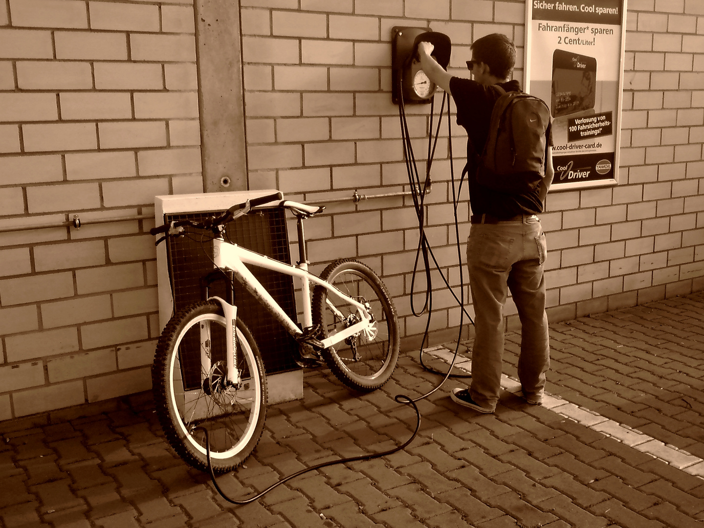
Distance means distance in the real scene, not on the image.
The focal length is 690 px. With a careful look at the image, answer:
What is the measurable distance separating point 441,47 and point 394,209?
1177 mm

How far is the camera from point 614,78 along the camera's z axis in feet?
19.7

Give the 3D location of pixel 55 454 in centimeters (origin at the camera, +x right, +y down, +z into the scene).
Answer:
(-158, 102, 369)

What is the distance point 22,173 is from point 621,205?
4.92 meters

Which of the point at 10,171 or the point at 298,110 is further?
the point at 298,110

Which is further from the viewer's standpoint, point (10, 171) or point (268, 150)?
point (268, 150)

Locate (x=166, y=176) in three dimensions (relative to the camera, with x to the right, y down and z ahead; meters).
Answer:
(-1.12, -0.53, 4.20)

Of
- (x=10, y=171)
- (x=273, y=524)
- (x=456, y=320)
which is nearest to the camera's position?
(x=273, y=524)

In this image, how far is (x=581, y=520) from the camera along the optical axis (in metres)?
3.01

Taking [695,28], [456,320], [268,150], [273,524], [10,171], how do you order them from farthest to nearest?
[695,28]
[456,320]
[268,150]
[10,171]
[273,524]

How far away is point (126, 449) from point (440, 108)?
3.21 metres

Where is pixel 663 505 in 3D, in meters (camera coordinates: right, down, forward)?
(1.41, 1.10, 3.15)

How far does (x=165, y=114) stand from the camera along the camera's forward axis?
4141 mm

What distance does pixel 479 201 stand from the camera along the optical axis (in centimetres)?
398

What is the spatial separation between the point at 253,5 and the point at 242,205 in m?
1.51

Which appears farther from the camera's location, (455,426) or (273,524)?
(455,426)

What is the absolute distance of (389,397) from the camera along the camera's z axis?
440cm

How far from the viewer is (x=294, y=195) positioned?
4633mm

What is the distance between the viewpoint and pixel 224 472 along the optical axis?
3412 millimetres

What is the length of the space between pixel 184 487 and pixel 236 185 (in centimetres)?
191

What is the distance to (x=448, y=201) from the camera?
17.5 ft

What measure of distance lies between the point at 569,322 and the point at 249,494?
146 inches

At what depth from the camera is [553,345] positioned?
540 cm
